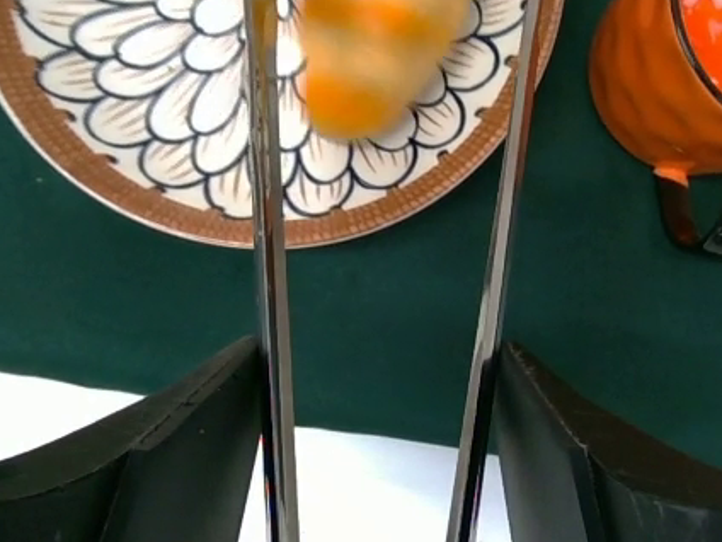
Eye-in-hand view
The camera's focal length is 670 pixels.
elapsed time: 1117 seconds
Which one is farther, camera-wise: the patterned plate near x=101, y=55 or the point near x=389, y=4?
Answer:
The patterned plate
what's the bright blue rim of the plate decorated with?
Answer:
the rim is brown, not blue
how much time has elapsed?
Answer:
1117 seconds
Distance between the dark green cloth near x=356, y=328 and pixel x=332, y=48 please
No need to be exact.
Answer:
10 cm
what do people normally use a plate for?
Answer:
it's used for holding or serving food.
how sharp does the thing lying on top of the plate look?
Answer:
it's quite blurry, with soft smeared edges.
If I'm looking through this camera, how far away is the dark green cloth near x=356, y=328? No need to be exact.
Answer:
26 cm
